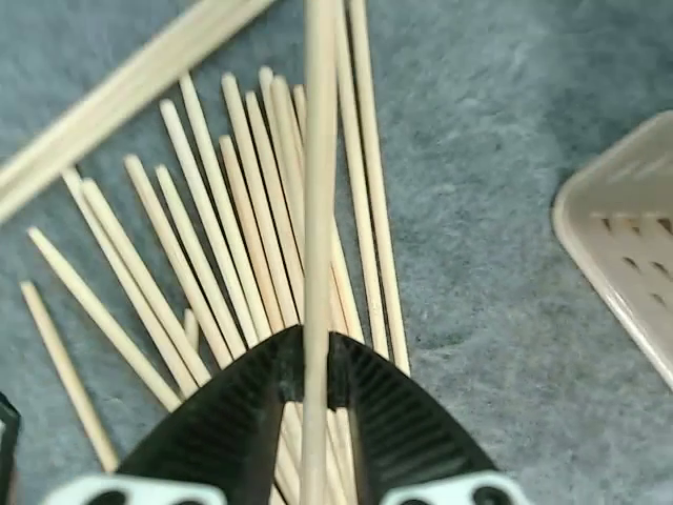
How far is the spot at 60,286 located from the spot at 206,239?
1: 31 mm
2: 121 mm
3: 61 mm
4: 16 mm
3
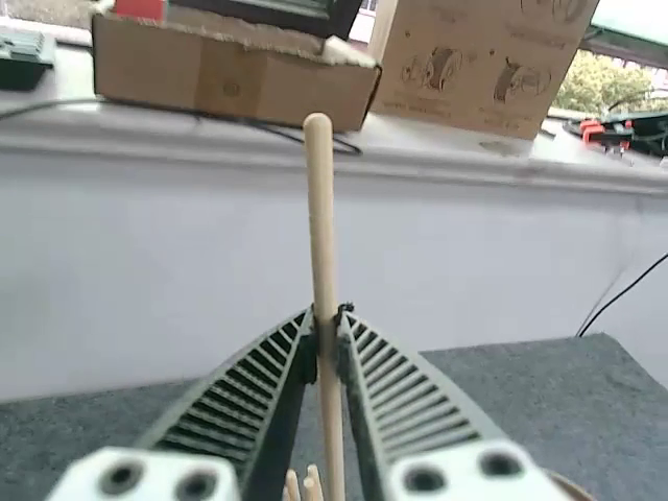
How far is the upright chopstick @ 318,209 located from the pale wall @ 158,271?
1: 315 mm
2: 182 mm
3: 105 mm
1
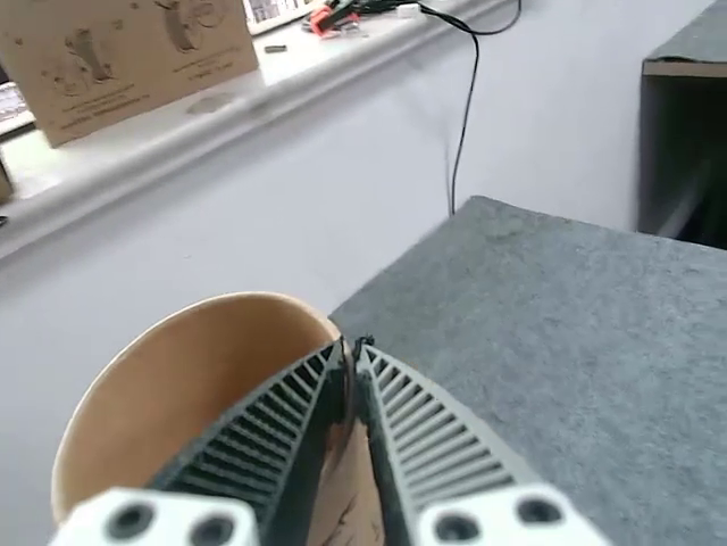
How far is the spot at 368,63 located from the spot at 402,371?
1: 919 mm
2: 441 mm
2
